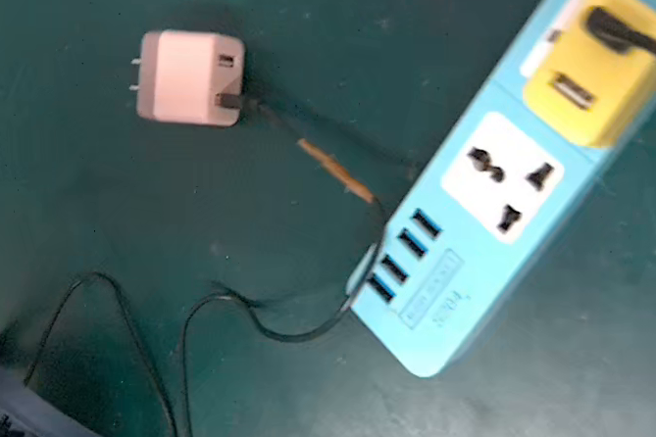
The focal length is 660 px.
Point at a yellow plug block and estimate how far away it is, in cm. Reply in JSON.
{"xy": [588, 90], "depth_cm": 19.0}
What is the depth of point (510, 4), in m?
0.279
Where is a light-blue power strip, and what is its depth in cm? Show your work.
Pixel: (451, 262)
Edge pixels: (455, 124), (574, 207)
Size in pixels = sqrt((574 - 455)^2 + (207 - 124)^2) = 145 px
Actual size: about 5.2 cm
Distance from the camera = focal length * actual size / size in pixels = 660 * 5.2 / 145 = 23.7 cm
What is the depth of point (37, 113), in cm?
39.7
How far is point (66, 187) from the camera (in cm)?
38.4
